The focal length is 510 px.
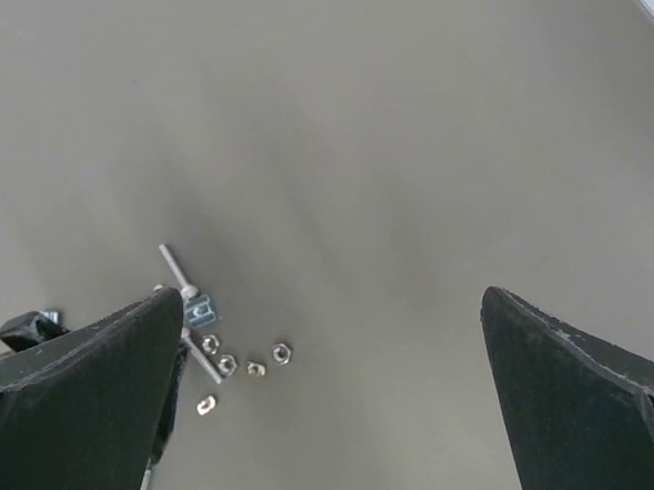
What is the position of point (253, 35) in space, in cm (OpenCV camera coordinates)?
(-5.5, -15.8, 37.7)

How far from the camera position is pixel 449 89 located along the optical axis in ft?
1.081

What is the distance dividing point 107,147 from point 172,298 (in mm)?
313

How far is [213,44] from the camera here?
0.387m

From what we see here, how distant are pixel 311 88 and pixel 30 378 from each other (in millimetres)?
310

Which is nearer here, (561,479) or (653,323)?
(561,479)

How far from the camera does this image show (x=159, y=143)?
0.395m

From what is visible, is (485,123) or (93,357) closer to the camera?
(93,357)

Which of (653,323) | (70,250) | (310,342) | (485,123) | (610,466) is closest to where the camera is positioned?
(610,466)

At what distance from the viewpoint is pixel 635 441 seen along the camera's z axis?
0.073m

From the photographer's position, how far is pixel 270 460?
0.350m

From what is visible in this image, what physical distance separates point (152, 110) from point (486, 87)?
0.832 feet

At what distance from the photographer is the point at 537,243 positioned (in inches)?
12.09

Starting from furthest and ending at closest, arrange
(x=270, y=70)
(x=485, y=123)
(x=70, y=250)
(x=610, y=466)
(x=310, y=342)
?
1. (x=70, y=250)
2. (x=270, y=70)
3. (x=310, y=342)
4. (x=485, y=123)
5. (x=610, y=466)

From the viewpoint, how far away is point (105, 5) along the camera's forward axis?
0.422 meters

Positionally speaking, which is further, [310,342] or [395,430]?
[310,342]

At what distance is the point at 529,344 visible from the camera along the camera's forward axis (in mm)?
112

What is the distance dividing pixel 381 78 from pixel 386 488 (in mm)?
272

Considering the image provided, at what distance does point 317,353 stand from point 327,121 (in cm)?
16.1

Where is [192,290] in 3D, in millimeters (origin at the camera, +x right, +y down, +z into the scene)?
(-97, 33, 372)

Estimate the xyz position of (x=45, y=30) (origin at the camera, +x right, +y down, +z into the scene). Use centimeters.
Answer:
(-24.6, -18.8, 43.9)

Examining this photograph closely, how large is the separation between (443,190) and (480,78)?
0.078 metres

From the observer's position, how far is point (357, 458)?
332 mm
